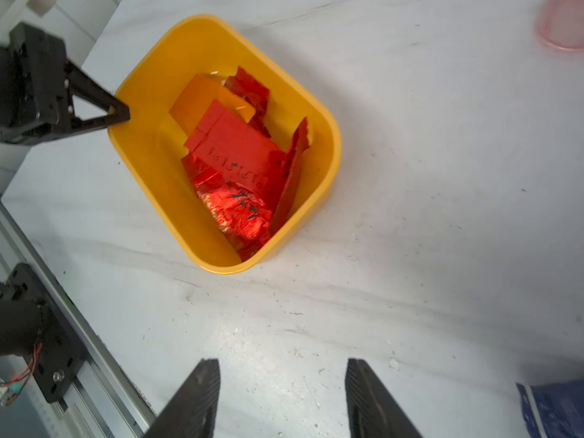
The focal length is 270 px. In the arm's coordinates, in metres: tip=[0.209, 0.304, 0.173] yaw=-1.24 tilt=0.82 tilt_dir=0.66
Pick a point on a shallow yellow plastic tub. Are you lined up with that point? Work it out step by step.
Shallow yellow plastic tub: at (200, 47)
Where the gripper would land if it went straight down: (343, 337)
Gap right in the picture ≈ -0.139 m
Gap up in the picture ≈ 0.290 m
Picture right, in the arm's axes = (cos(yaw), sin(yaw)) = (cos(-1.24), sin(-1.24)) = (0.325, -0.946)
Picture up, in the arm's axes = (-sin(yaw), cos(yaw)) = (0.946, 0.325)
Move = gap right × picture right + gap up × picture up = -0.139 × (0.325, -0.946) + 0.290 × (0.946, 0.325) = (0.229, 0.226) m
Goal = tip + move = (0.209, 0.304) + (0.229, 0.226) = (0.438, 0.530) m
Distance to move = √(0.229² + 0.226²) = 0.322 m
Lined up (within 0.02 m)? 0.322 ≥ 0.02, so no
